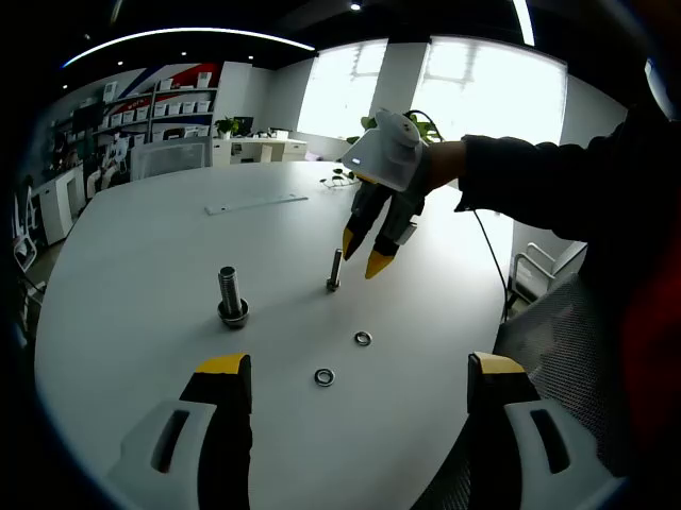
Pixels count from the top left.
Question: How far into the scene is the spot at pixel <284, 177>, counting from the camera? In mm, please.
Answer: Roughly 831 millimeters.

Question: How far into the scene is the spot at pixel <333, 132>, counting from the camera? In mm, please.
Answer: Roughly 3634 millimeters.

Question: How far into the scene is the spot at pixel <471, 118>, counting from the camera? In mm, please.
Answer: Roughly 2246 millimeters.

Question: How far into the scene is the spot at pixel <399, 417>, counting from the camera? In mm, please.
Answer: Roughly 172 millimeters.

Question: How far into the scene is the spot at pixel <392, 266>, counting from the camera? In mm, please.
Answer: Roughly 413 millimeters.

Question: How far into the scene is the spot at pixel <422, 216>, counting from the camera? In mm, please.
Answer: Roughly 787 millimeters.

